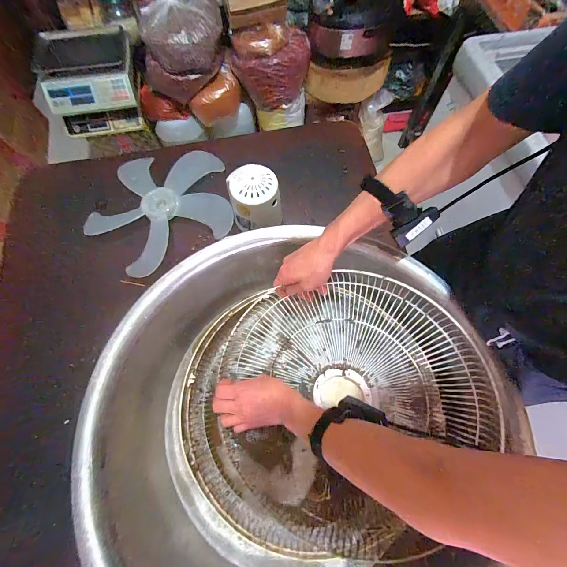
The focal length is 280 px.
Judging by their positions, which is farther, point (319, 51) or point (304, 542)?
point (319, 51)

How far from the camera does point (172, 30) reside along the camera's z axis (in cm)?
96.6

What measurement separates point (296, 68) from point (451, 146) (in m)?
1.03

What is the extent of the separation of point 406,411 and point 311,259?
0.30 m

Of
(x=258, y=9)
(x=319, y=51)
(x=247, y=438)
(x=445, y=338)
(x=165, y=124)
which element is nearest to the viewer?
(x=445, y=338)

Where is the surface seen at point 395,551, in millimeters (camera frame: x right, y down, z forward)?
(171, 408, 431)

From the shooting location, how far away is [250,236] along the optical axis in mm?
504

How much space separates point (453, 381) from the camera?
0.44 meters

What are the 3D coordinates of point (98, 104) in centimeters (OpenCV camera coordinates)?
(-71.1, -69.1, 109.3)

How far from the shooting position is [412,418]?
1.527 ft

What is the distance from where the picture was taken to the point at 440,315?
435 mm

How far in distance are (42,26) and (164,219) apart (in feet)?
3.60

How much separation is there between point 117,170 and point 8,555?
0.81 meters

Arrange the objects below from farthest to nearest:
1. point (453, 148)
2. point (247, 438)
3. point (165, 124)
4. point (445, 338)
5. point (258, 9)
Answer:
point (165, 124)
point (258, 9)
point (247, 438)
point (445, 338)
point (453, 148)

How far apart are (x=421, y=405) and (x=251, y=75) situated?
1.25 m

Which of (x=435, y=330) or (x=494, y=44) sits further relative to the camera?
(x=494, y=44)

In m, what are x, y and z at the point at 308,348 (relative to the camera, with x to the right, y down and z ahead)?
(0.047, 0.123, 0.538)

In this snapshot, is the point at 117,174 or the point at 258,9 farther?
the point at 258,9

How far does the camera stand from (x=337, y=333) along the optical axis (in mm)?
519

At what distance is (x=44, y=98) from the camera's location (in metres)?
1.05

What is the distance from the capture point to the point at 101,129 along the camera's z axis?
117.6 centimetres

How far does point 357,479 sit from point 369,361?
213 millimetres

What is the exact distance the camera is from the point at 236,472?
50.3cm
